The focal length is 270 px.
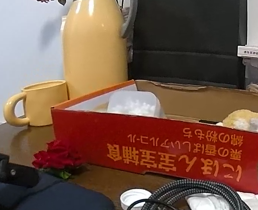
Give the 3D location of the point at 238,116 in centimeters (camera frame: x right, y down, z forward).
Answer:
(14.9, 1.1, 35.7)

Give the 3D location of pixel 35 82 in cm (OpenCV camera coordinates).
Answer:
(-36.2, -10.3, 102.7)

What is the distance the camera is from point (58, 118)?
345 millimetres

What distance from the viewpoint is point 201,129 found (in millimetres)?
252

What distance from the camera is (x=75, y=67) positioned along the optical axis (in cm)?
56.1

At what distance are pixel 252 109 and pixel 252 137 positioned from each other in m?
0.23

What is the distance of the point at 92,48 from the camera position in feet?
1.79

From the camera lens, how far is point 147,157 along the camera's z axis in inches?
11.53

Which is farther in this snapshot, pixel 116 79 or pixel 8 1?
pixel 8 1

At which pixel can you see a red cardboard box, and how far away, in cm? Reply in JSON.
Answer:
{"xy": [191, 154], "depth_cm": 26.4}

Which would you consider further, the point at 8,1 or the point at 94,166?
the point at 8,1

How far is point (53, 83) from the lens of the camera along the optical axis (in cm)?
59.3

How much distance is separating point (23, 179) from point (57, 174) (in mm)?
95

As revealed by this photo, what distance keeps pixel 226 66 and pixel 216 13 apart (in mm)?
119

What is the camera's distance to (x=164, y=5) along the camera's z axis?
0.61 meters

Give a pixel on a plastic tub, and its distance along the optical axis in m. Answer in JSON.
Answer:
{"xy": [134, 103], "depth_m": 0.366}

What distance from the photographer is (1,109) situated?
3.890ft

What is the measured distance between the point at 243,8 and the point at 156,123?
414mm

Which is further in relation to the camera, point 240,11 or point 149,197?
point 240,11
